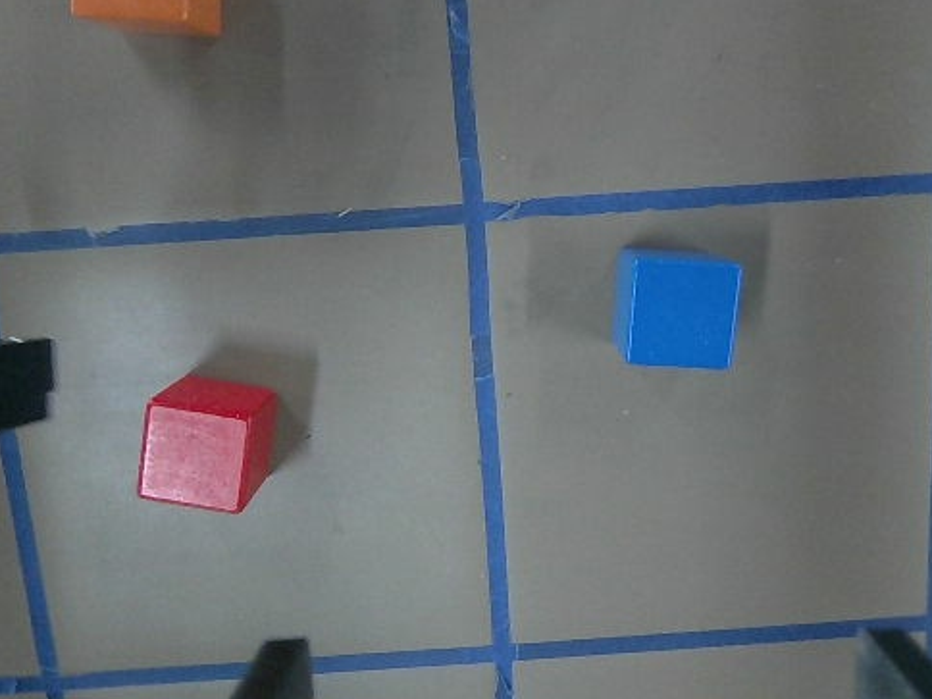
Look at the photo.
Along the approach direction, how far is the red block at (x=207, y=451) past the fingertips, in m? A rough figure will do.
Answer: 0.25 m in the pointing direction.
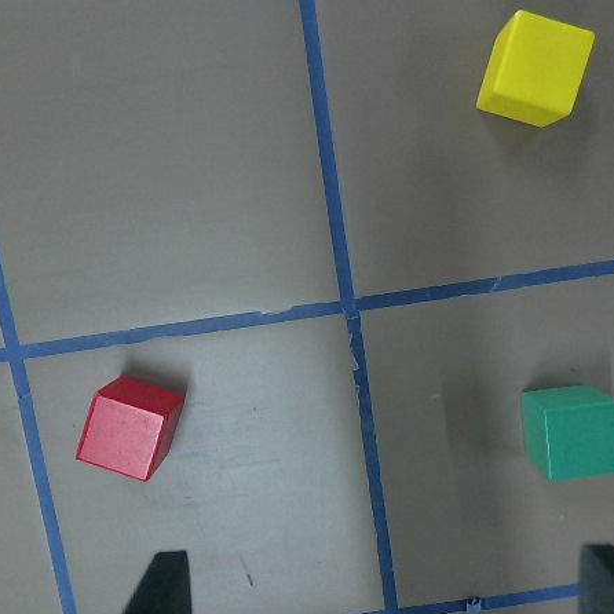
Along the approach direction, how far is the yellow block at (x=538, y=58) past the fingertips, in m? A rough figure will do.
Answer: 0.24 m in the pointing direction.
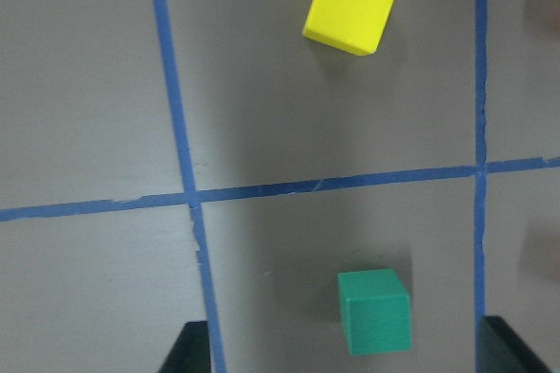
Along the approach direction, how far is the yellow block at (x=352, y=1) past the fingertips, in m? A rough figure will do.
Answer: 0.15 m in the pointing direction.
